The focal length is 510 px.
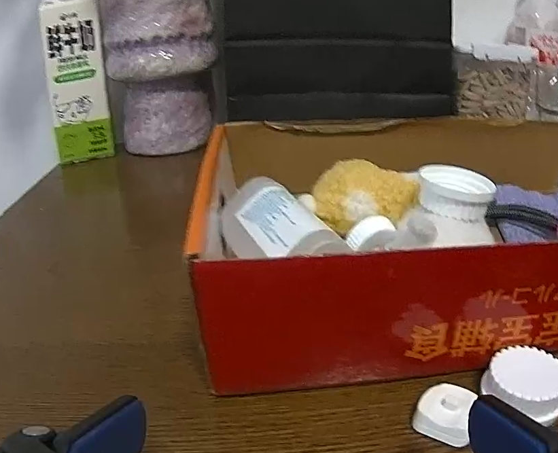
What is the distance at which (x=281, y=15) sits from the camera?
20.87 inches

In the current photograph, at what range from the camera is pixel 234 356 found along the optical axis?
0.685 feet

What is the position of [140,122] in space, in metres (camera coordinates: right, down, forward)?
(-0.165, -0.125, 0.582)

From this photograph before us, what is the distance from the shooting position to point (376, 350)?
211 millimetres

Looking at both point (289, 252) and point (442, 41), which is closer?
point (289, 252)

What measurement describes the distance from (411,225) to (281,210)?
6.3cm

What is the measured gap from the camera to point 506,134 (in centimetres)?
40.9

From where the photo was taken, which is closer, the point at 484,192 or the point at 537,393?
the point at 537,393

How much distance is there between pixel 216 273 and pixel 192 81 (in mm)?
434

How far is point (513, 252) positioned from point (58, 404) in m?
0.22

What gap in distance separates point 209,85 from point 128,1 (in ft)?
0.48

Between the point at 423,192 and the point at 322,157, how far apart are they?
0.17 m

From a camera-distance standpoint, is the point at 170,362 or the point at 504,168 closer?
the point at 170,362

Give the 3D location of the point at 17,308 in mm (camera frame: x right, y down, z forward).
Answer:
(-175, 51, 303)

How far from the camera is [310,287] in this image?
19.4 cm

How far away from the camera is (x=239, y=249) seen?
255 millimetres

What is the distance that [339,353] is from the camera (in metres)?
0.21

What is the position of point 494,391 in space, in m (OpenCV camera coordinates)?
(0.093, 0.070, 0.197)

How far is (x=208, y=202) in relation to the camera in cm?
25.5

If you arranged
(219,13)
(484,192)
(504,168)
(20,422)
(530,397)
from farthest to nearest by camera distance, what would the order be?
1. (219,13)
2. (504,168)
3. (484,192)
4. (20,422)
5. (530,397)

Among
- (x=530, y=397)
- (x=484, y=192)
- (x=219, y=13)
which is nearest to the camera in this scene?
(x=530, y=397)

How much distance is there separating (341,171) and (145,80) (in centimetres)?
32.7

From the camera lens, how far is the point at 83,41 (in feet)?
1.81
